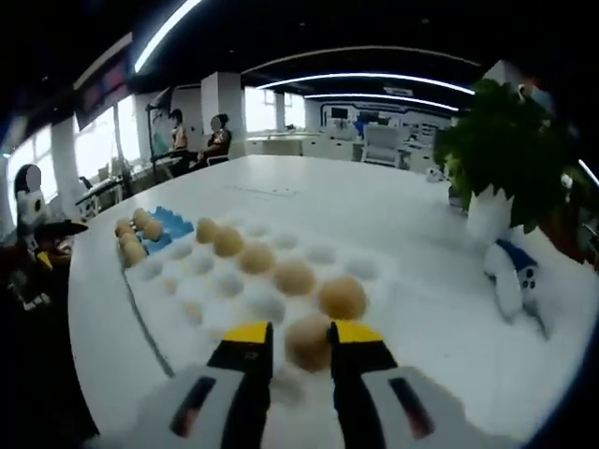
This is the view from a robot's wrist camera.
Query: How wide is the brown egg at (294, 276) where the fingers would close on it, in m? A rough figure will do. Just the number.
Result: 0.04
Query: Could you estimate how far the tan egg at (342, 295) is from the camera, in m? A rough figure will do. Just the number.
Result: 0.15
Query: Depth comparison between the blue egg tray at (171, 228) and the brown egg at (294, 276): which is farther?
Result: blue egg tray
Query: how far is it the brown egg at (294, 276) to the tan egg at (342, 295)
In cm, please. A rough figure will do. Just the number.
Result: 5
